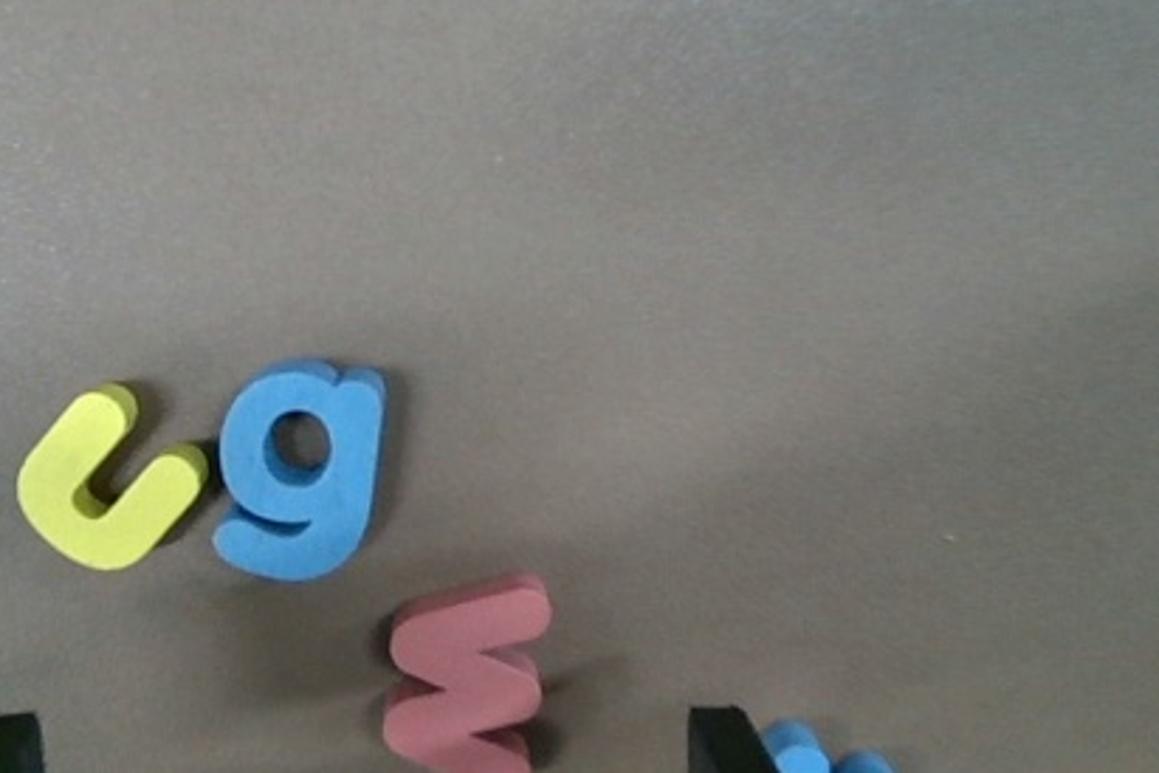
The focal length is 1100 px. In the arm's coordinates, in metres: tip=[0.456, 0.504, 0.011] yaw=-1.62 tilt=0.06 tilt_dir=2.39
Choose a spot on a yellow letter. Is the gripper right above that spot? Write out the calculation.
Yellow letter: at (60, 489)
Spot straight below the gripper: (377, 677)
Gap right in the image: about -0.047 m
Gap up in the image: about 0.036 m
Image right, in the arm's axes = (cos(yaw), sin(yaw)) = (cos(-1.62), sin(-1.62)) = (-0.049, -0.999)
Image up, in the arm's axes = (-sin(yaw), cos(yaw)) = (0.999, -0.049)
Move = gap right * image right + gap up * image up = -0.047 * (-0.049, -0.999) + 0.036 * (0.999, -0.049) = (0.038, 0.045) m
Goal = tip + move = (0.456, 0.504) + (0.038, 0.045) = (0.494, 0.549) m
Length of the move = sqrt(0.038^2 + 0.045^2) = 0.059 m
Lined up (within 0.02 m)? 0.059 >= 0.02, so no
